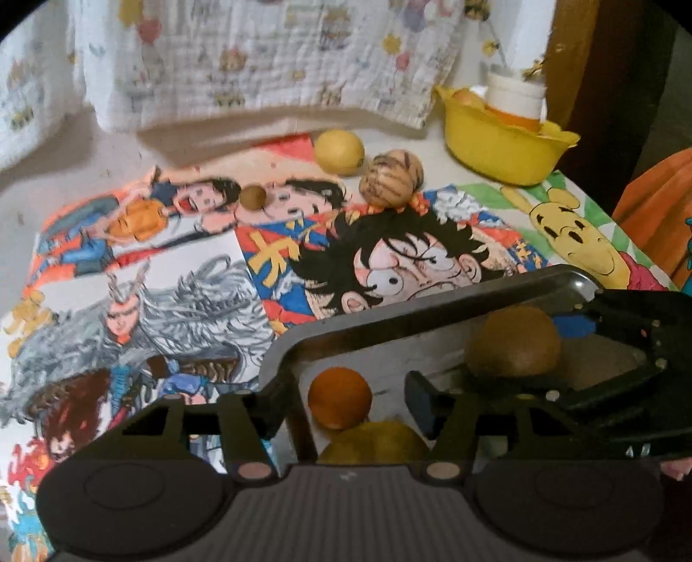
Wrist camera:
> What's the range from the camera to the point at column 338, row 419?
Options: 5.9 inches | 11.2 inches
5.9 inches
> Determine whether the striped tan melon-like fruit at pixel column 391, row 182 is positioned farther from the camera than the cartoon-printed bench cover at pixel column 173, row 277.
Options: No | Yes
Yes
> So how far away from us is the dark metal rectangular tray at pixel column 389, row 311 in this picture?
Options: 8.3 inches | 2.9 inches | 4.9 inches | 14.1 inches
8.3 inches
> the yellow plastic bowl at pixel column 502, row 150 vs the small round orange fruit at pixel column 339, row 397, which is further away
Options: the small round orange fruit | the yellow plastic bowl
the yellow plastic bowl
> Which sits further from the lens, the yellow lemon at pixel column 339, row 153 or the yellow-green fruit at pixel column 373, row 442?
Options: the yellow lemon | the yellow-green fruit
the yellow lemon
> I'd like to know which is nearer the camera: the small brown ball-shaped fruit at pixel column 252, row 196 or the point at column 420, row 196.
Options: the point at column 420, row 196 | the small brown ball-shaped fruit at pixel column 252, row 196
the small brown ball-shaped fruit at pixel column 252, row 196
> With the point at column 455, row 309 as zero, what's the depth of the point at column 212, row 145?
Options: 6.9 inches | 4.2 inches
4.2 inches
